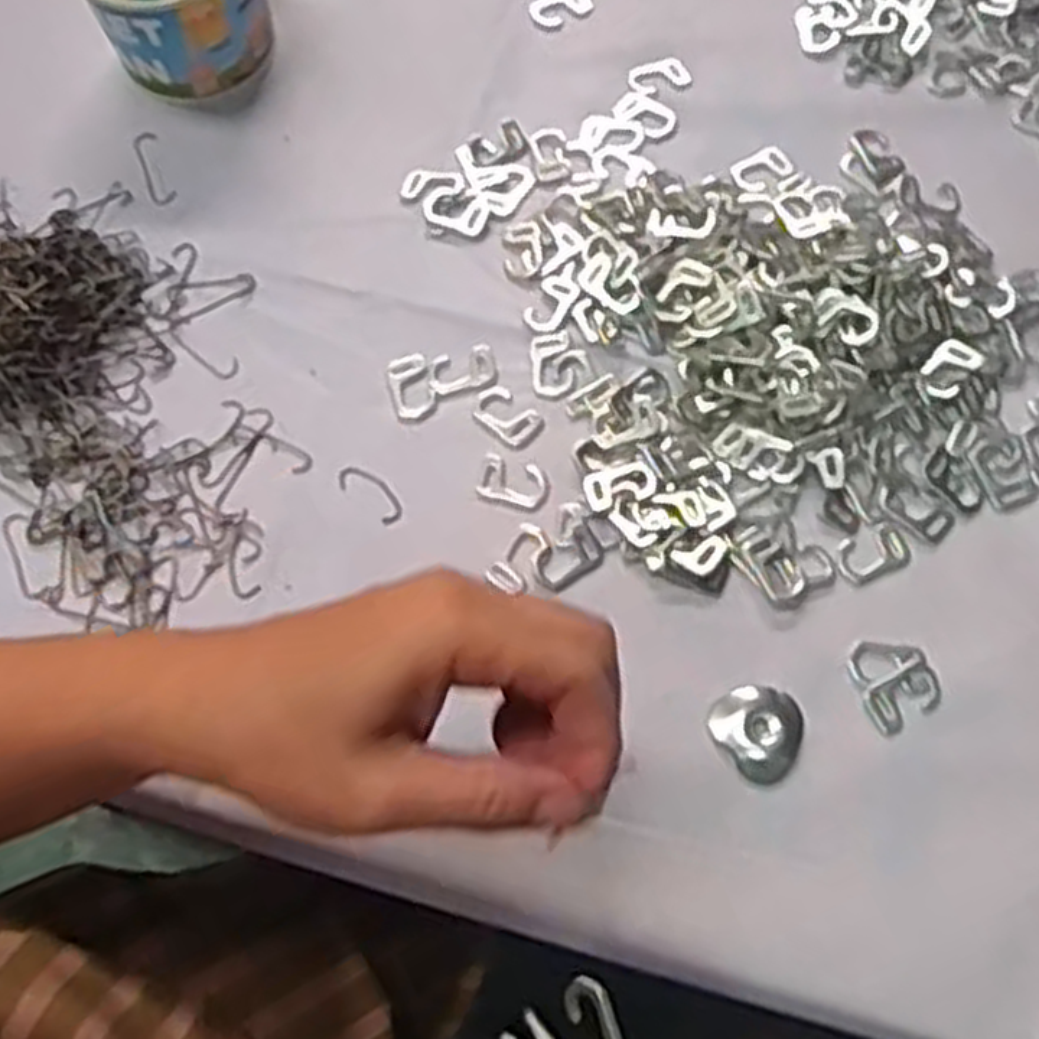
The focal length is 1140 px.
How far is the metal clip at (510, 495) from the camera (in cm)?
49.5
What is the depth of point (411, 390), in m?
0.51
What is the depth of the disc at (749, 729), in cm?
44.7
